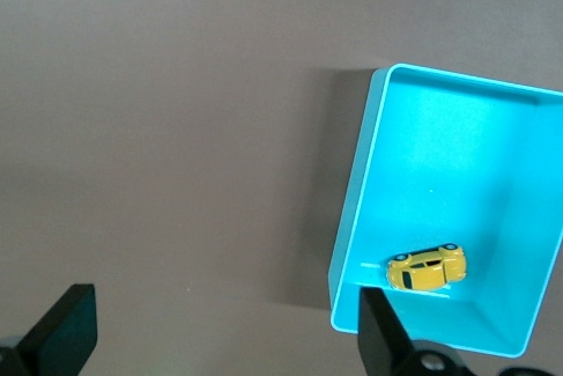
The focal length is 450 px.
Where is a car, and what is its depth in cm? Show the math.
Position in the image: (427, 270)
Endpoints: (387, 278), (466, 261)
Span in the image = sqrt((466 - 387)**2 + (278 - 261)**2) = 81 px
Physical span ~ 10.7 cm
Depth = focal length * physical span / span in the image = 450 * 10.7 / 81 = 59.4 cm
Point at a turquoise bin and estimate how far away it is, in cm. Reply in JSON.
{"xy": [471, 161], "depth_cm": 59.1}
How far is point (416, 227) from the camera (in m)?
0.610
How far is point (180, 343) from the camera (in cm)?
64.5
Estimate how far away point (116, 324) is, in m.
0.639
